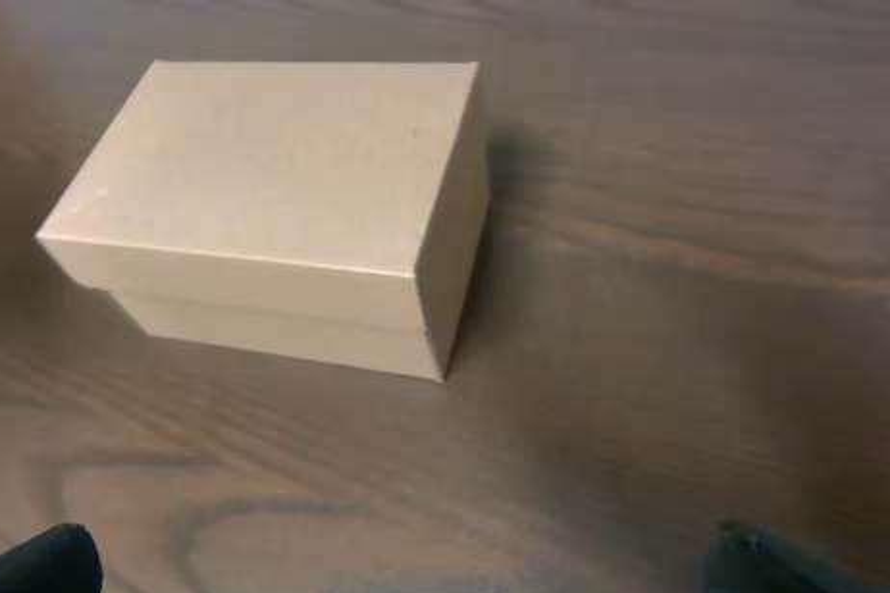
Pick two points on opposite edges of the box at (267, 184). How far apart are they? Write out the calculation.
Real span ≈ 15.6 cm
Edges: (242, 346), (286, 65)
Apparent span = √((286 - 242)² + (346 - 65)²) = 284 px
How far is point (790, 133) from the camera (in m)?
0.375
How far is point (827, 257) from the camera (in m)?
0.329
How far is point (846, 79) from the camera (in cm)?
38.7
